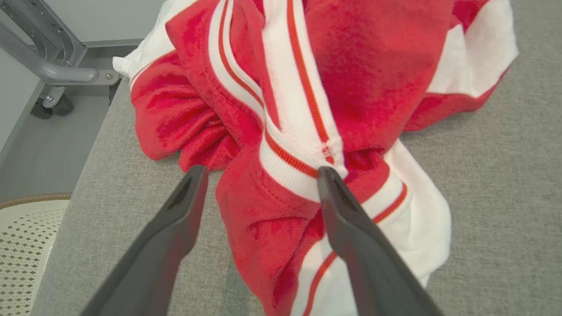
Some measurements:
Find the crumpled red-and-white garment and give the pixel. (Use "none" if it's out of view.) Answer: column 366, row 51
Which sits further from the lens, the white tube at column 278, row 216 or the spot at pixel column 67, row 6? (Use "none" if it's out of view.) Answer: none
